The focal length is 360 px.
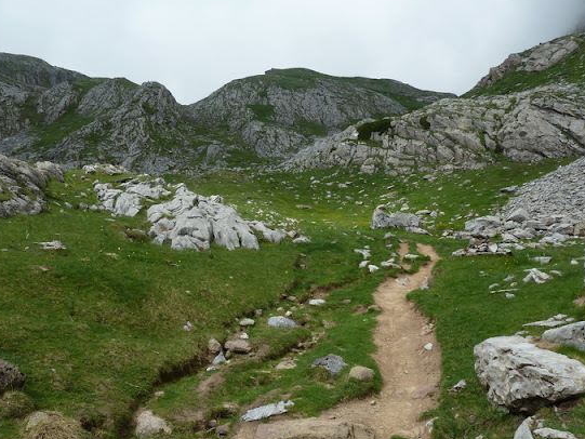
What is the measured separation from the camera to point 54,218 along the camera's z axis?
39.7 m

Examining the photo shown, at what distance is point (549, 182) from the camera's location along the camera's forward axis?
70601mm

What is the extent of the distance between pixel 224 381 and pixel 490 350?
44.6ft

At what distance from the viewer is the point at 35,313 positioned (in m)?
20.6

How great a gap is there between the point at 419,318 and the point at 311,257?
56.5 feet

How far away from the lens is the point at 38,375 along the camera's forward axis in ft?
52.6

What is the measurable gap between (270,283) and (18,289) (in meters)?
19.7

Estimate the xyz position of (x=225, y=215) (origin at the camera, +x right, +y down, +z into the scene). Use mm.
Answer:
(-8776, -409, 46530)

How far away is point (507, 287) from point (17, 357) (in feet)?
103

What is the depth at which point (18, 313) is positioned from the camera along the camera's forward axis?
2001cm

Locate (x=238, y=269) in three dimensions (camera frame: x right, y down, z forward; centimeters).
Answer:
(-541, 506, 3536)

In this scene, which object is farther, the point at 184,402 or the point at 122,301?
the point at 122,301

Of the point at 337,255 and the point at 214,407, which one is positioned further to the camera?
the point at 337,255

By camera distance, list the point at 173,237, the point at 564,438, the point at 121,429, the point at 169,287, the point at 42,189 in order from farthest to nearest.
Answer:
the point at 42,189, the point at 173,237, the point at 169,287, the point at 121,429, the point at 564,438

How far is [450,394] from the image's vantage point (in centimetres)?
1683

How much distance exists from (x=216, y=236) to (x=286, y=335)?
63.6 feet

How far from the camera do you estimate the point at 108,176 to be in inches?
2950

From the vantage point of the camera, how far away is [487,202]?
7007 cm

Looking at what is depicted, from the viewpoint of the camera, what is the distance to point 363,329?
85.9 feet

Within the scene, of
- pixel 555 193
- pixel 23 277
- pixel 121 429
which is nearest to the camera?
pixel 121 429

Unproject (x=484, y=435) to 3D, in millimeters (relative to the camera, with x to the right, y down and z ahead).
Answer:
(7244, 8156, 13452)

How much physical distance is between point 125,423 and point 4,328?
28.2 ft

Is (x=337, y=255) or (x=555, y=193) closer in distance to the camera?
(x=337, y=255)
